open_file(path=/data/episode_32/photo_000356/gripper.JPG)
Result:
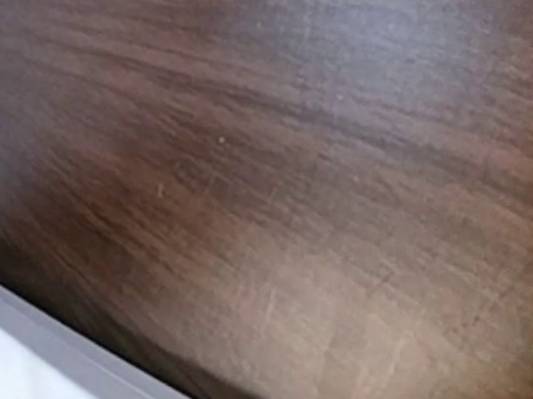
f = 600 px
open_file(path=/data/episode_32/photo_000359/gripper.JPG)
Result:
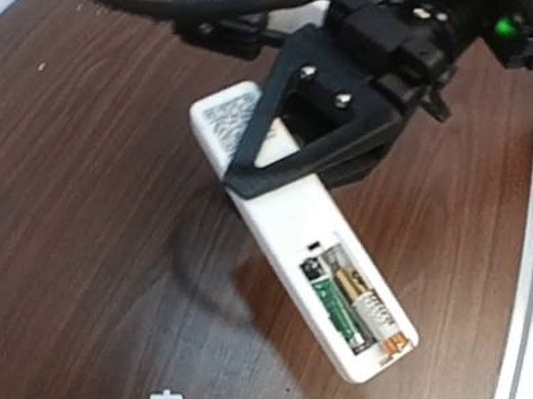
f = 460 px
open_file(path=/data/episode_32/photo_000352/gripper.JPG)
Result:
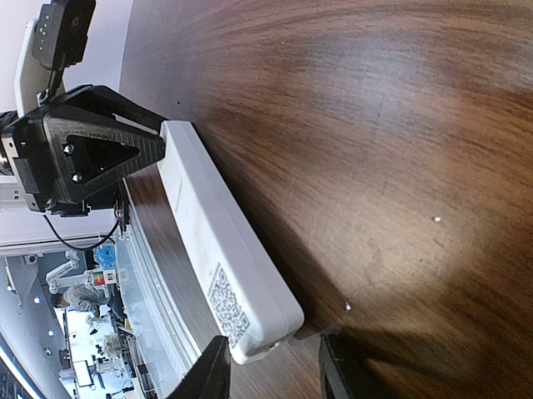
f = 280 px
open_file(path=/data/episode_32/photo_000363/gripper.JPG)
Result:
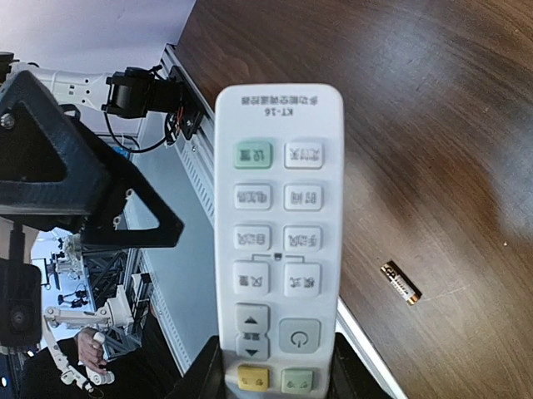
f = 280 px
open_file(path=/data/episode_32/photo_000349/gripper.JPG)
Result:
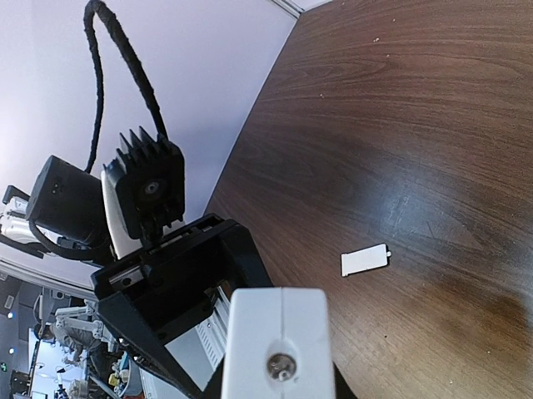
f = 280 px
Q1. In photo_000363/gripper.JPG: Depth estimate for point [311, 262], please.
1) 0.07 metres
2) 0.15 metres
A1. 1)

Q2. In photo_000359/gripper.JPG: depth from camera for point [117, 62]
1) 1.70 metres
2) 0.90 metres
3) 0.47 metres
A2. 3)

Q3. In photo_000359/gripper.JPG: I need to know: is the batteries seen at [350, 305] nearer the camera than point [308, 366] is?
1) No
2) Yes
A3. 2)

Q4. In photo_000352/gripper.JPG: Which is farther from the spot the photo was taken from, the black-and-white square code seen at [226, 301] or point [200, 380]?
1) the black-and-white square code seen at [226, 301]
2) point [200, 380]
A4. 1)

